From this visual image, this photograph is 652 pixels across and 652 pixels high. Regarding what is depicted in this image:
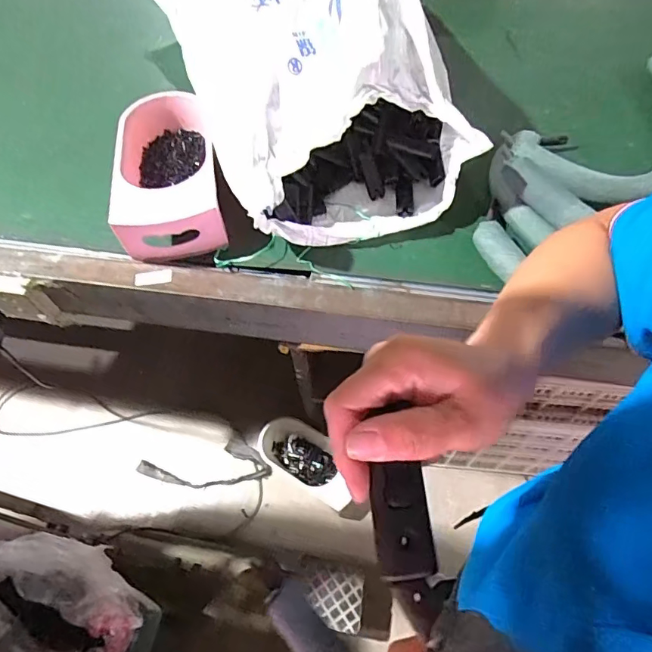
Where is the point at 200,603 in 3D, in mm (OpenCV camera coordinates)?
(-280, 618, 1063)

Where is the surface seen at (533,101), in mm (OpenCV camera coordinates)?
(426, -460, 979)

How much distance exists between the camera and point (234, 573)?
1.129 m

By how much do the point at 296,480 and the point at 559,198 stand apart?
988 millimetres

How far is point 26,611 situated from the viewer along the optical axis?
46.0 cm

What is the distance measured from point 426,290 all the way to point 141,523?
1.043 meters

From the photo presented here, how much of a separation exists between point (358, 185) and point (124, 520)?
1.075 metres

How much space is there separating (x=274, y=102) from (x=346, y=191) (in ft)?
0.605

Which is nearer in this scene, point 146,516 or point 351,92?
point 351,92

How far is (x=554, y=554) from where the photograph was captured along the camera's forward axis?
0.889ft

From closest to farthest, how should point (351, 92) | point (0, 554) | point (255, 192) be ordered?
1. point (0, 554)
2. point (351, 92)
3. point (255, 192)

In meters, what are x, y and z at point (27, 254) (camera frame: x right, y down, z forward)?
(-0.450, -0.108, 0.721)

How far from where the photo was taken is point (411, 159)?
751 mm

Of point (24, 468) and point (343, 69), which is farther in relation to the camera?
point (24, 468)

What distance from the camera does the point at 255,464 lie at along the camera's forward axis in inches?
53.33

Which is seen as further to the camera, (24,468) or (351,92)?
(24,468)

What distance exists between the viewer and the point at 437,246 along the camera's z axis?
70.4cm

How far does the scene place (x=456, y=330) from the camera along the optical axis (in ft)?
2.023

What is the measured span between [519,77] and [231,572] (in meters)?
1.275

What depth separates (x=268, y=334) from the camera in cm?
72.6

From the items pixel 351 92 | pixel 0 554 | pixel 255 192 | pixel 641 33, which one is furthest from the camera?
pixel 641 33

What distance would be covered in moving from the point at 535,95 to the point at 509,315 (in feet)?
2.930

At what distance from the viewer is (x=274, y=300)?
0.661m
